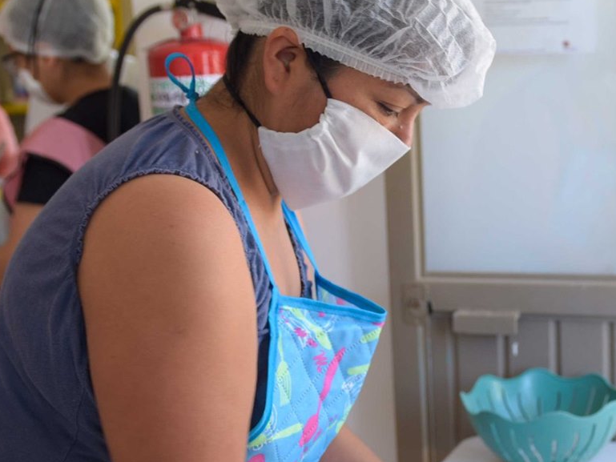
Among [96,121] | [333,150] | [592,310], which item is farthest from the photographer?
[96,121]

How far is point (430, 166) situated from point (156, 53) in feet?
1.80

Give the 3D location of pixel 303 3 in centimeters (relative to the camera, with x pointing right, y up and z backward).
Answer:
(0, 23, -109)

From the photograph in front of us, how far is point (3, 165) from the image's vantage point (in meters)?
3.68

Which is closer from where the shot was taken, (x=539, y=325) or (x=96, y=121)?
(x=539, y=325)

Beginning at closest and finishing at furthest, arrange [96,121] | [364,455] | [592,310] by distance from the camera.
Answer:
[364,455] < [592,310] < [96,121]

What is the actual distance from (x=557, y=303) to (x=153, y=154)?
1064mm

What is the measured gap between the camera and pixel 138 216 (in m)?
0.94

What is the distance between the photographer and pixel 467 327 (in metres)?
1.92

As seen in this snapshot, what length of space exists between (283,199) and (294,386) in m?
0.23

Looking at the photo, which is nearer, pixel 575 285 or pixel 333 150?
pixel 333 150

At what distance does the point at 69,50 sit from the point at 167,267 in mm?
1657

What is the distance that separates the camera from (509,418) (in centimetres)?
172

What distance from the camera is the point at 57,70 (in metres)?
2.47

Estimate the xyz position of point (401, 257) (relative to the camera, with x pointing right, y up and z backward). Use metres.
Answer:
(0.18, -0.05, -1.99)

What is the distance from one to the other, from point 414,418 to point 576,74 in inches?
28.7

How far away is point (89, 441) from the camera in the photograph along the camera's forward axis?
1.00m

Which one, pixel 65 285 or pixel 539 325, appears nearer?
pixel 65 285

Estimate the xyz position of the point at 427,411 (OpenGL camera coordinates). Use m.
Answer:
(0.23, -0.35, -2.01)

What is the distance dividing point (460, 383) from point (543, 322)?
0.21 m

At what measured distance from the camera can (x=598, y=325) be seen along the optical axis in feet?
6.05

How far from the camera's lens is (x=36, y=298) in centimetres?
99

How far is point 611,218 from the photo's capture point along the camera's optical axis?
6.06 feet
